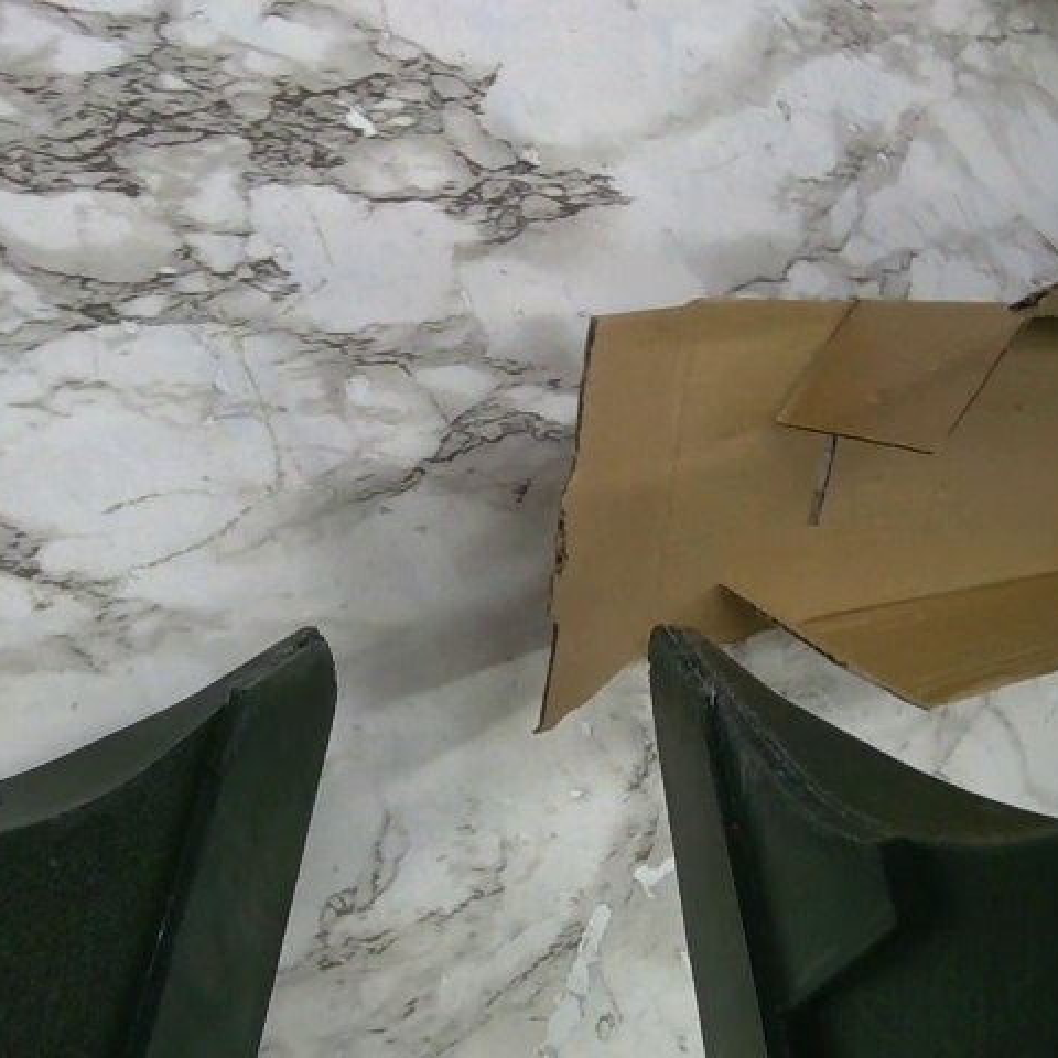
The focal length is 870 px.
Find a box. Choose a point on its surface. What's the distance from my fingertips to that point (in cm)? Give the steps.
Where the fingertips would meet: at (490, 648), depth ≈ 14.9 cm
Box: at (973, 497), depth ≈ 26.7 cm
Ahead = object depth - fingertip depth = 26.7 - 14.9 = 11.8 cm
Right of the fingertips ≈ 14.4 cm
Down from the fingertips ≈ -3.2 cm
Total distance = √(ahead² + right² + down²) = √(11.8² + 14.4² + (-3.2)²) = 18.9 cm
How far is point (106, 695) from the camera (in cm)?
18.0
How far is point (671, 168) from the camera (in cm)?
29.8
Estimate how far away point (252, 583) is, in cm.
19.9
